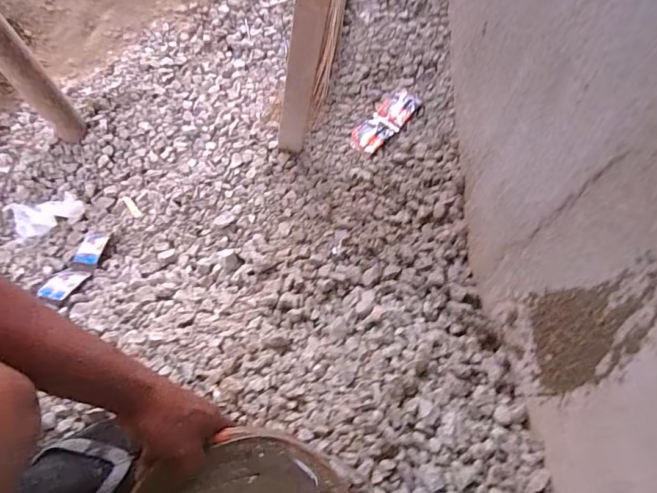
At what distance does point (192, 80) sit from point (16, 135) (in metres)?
0.50

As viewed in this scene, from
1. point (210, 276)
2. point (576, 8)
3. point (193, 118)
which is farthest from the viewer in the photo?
point (193, 118)

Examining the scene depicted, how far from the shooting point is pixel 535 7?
70.4 centimetres

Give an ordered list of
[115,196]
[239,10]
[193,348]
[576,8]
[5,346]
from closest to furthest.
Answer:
[5,346], [576,8], [193,348], [115,196], [239,10]

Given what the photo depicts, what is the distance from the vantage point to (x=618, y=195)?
0.46m

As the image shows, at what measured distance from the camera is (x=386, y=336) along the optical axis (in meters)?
0.74

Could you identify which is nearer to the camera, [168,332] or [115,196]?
[168,332]

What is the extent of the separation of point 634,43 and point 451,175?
57.8 cm

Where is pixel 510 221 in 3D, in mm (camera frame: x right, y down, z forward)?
(314, -43, 718)

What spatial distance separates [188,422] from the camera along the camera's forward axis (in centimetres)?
39.3

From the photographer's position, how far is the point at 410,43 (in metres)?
1.28

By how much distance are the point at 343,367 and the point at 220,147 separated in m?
0.71

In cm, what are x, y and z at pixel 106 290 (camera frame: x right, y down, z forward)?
(-47.3, 9.4, 88.6)

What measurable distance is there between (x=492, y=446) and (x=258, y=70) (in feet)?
3.88

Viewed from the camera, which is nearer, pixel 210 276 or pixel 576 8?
pixel 576 8

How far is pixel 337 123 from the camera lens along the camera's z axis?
1.18 meters

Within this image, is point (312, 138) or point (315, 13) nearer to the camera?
point (315, 13)

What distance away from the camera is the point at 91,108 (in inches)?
44.95

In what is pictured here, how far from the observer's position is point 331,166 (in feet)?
3.62

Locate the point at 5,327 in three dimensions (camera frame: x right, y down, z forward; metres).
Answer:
(-0.260, 0.065, 0.335)

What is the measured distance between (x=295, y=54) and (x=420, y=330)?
2.078ft

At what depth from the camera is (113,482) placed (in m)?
0.57

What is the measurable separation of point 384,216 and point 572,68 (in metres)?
0.53
